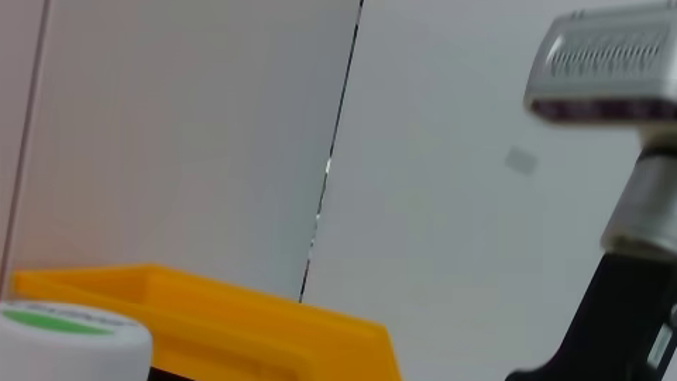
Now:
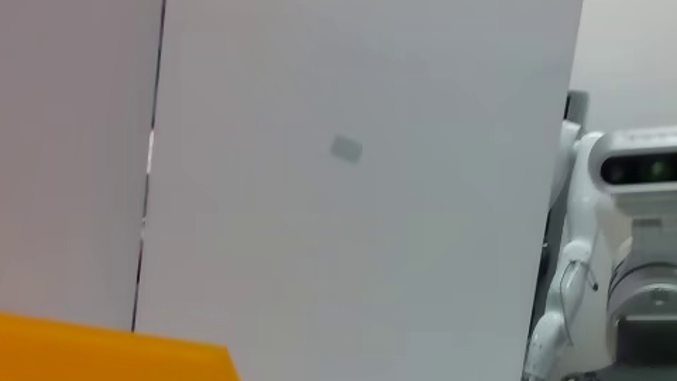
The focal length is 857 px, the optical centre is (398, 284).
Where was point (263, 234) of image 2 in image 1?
[429, 240]
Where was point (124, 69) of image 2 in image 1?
[318, 72]
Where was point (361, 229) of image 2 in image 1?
[528, 242]
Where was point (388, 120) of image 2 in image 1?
[567, 135]
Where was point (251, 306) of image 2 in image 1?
[411, 310]
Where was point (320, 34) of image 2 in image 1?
[507, 48]
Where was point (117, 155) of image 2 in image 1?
[303, 153]
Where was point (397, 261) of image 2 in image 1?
[561, 278]
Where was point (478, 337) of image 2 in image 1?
hidden
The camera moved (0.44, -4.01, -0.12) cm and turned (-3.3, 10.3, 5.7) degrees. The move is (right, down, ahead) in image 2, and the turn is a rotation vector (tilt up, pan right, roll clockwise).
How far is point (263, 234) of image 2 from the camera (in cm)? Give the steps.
In image 1: (429, 240)
Lens distortion: small
With the camera's turn undone = (429, 240) rotated by (3.3, -10.3, -5.7) degrees = (267, 194)
Shift in y = 194 - 234 = -40 px
Pixels from centre = 194 - 284 = -90 px
Depth = (focal length * move down - pixels from centre * move ahead) / shift = (857 * (-4.01) - (-90) * (-0.12)) / (-40) = (-3436.57 - 10.8) / (-40) = -3447.37 / (-40) = 86.2 cm
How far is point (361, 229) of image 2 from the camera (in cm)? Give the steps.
In image 1: (528, 242)
Lens distortion: small
With the camera's turn undone = (528, 242) rotated by (3.3, -10.3, -5.7) degrees = (366, 188)
Shift in y = 188 - 229 = -41 px
Pixels from centre = 188 - 284 = -96 px
Depth = (focal length * move down - pixels from centre * move ahead) / shift = (857 * (-4.01) - (-96) * (-0.12)) / (-41) = (-3436.57 - 11.52) / (-41) = -3448.09 / (-41) = 84.1 cm
